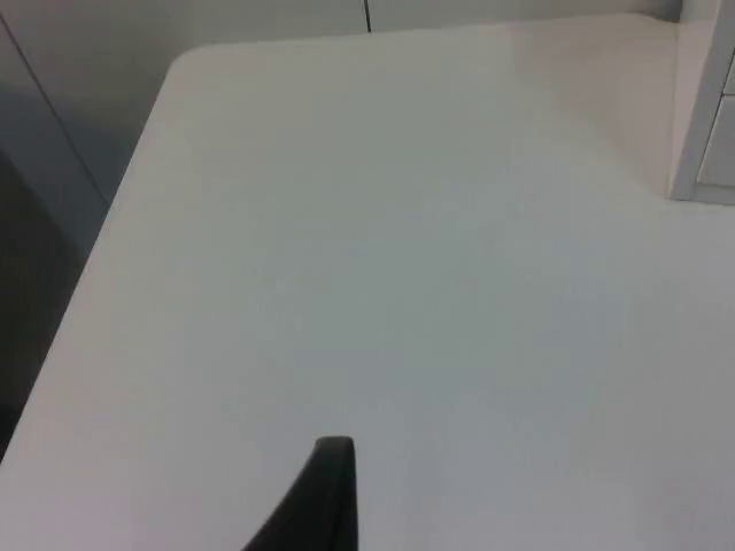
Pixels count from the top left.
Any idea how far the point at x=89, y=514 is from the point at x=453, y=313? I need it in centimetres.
26.6 cm.
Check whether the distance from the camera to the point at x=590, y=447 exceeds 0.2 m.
Yes.
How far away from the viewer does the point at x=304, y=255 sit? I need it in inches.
21.6 in.
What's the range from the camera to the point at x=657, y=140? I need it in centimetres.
58.6 cm.
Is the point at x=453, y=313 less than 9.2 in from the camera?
No.
